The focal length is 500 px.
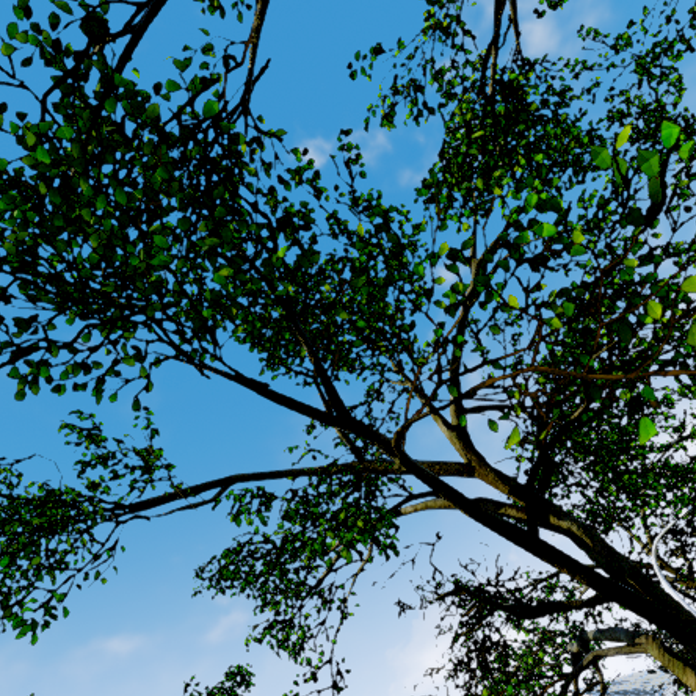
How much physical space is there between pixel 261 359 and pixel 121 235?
4813 millimetres

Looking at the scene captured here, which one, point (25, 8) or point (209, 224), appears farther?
point (25, 8)

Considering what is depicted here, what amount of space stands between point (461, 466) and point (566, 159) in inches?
277

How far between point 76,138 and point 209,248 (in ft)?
5.08

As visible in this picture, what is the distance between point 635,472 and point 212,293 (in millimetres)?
9941

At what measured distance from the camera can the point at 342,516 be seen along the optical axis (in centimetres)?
638

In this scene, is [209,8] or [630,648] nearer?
[630,648]

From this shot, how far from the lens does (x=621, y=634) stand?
310 inches

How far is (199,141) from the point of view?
5324 mm

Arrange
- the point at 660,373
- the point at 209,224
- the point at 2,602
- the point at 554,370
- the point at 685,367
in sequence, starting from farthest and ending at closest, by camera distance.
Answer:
the point at 2,602
the point at 685,367
the point at 209,224
the point at 554,370
the point at 660,373

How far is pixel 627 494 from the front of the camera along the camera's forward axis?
996cm

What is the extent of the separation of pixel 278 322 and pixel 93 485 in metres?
3.93

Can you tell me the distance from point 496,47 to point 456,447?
7.00 meters

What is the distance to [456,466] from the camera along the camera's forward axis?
913 centimetres

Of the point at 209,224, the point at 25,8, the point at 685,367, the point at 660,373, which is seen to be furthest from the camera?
the point at 685,367

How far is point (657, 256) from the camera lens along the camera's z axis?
4328 mm

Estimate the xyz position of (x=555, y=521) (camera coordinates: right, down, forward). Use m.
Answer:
(3.39, 2.87, 8.18)

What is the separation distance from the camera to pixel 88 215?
3.61 m

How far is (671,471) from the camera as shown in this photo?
425 inches

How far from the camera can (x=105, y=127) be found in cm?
437

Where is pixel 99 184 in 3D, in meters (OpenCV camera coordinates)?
(-2.22, -1.44, 4.50)

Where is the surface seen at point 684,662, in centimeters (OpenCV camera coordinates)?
(455, 428, 668)

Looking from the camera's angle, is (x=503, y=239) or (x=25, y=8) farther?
(x=25, y=8)
